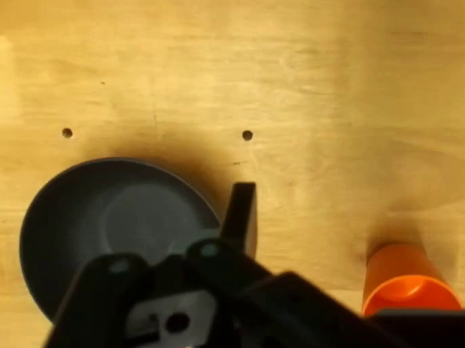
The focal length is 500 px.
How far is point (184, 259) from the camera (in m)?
0.113
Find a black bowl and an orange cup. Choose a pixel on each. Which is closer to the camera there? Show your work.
Black bowl: pixel (115, 205), depth: about 44.5 cm
Orange cup: pixel (404, 285), depth: about 39.1 cm
Comparison: 39.1 < 44.5
Answer: orange cup
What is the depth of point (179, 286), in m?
0.110
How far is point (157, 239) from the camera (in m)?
0.452
